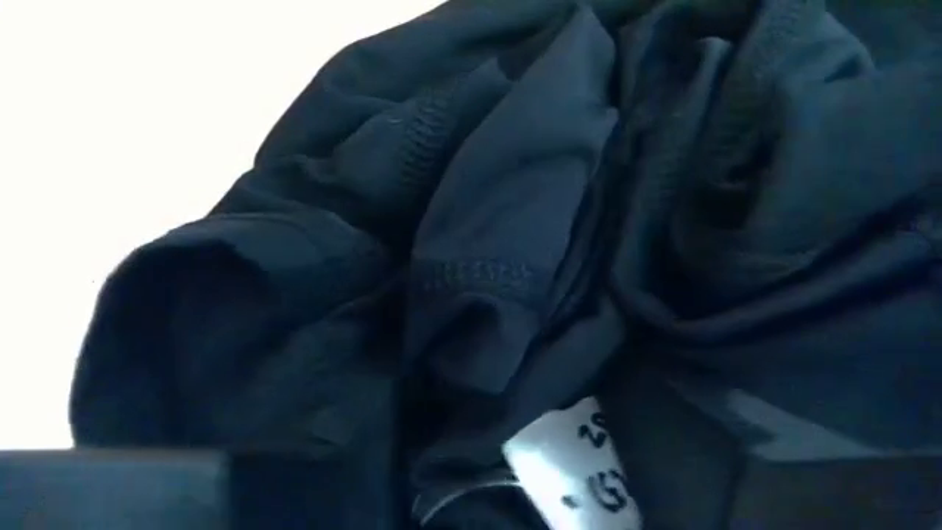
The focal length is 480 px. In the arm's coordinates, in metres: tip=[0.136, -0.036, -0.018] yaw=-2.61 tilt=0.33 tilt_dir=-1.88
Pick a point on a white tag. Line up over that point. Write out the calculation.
White tag: at (561, 457)
Going straight down, the gripper lands at: (519, 348)
Error right in the image ≈ -0.001 m
Error up in the image ≈ -0.012 m
Image right, in the arm's axes = (cos(yaw), sin(yaw)) = (cos(-2.61), sin(-2.61)) = (-0.862, -0.507)
Image up, in the arm's axes = (-sin(yaw), cos(yaw)) = (0.507, -0.862)
Move = error right · image right + error up · image up = -0.001 · (-0.862, -0.507) + (-0.012) · (0.507, -0.862) = (-0.005, 0.011) m
New position = tip + move = (0.136, -0.036) + (-0.005, 0.011) = (0.131, -0.025) m
Length of the move = √((-0.005)² + 0.011²) = 0.012 m
Lined up before moving (within 0.02 m)? 0.012 < 0.02, so yes
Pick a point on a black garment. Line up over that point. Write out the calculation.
Black garment: at (564, 183)
Going straight down, the gripper lands at: (519, 348)
Error right in the image ≈ -0.002 m
Error up in the image ≈ 0.037 m
Image right, in the arm's axes = (cos(yaw), sin(yaw)) = (cos(-2.61), sin(-2.61)) = (-0.862, -0.507)
Image up, in the arm's axes = (-sin(yaw), cos(yaw)) = (0.507, -0.862)
Move = error right · image right + error up · image up = -0.002 · (-0.862, -0.507) + 0.037 · (0.507, -0.862) = (0.020, -0.031) m
New position = tip + move = (0.136, -0.036) + (0.020, -0.031) = (0.156, -0.067) m
Length of the move = √(0.020² + (-0.031)²) = 0.037 m
Lined up before moving (within 0.02 m)? 0.037 ≥ 0.02, so no
